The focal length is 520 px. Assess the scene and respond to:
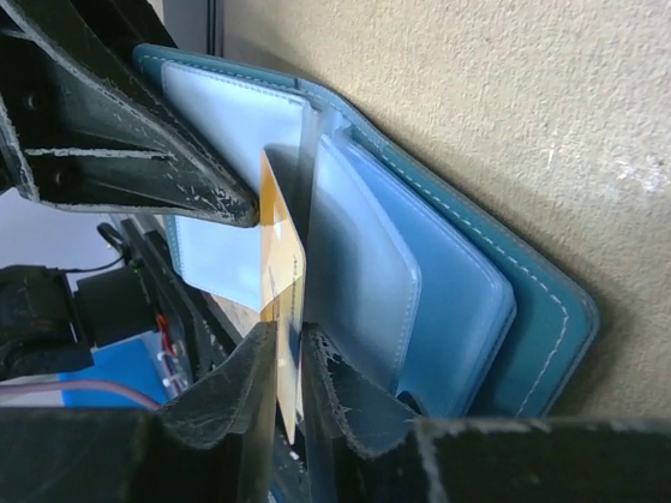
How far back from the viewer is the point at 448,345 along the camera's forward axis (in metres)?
0.115

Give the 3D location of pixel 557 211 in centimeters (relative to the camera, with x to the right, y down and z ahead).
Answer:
(3.9, -0.7, 9.5)

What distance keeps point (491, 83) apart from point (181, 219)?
5.17 inches

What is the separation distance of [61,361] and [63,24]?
1.069 feet

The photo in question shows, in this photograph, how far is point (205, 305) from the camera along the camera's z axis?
1.205 ft

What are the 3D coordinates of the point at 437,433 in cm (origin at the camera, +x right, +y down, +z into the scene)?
(0.6, 1.1, 3.3)

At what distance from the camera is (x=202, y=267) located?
0.207m

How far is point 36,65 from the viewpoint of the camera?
157mm

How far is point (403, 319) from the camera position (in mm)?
126

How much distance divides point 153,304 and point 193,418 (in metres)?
0.387

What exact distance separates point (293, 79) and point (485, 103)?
6.5 cm

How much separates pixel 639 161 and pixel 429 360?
0.062m

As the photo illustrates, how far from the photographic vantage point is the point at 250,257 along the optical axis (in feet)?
0.633

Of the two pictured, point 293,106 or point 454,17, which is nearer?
point 454,17

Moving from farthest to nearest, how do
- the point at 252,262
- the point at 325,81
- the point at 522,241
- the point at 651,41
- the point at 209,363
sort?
the point at 209,363, the point at 252,262, the point at 325,81, the point at 522,241, the point at 651,41

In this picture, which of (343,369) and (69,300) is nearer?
(343,369)

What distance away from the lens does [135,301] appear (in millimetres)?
432

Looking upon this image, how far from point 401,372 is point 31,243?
0.671m

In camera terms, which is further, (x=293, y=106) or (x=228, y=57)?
(x=228, y=57)

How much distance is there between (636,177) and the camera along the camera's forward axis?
0.268ft

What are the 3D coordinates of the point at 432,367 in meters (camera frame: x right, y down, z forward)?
(0.022, 0.027, 0.123)

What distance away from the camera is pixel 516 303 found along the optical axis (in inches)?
3.99

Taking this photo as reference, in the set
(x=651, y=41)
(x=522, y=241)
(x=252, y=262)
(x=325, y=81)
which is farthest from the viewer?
(x=252, y=262)
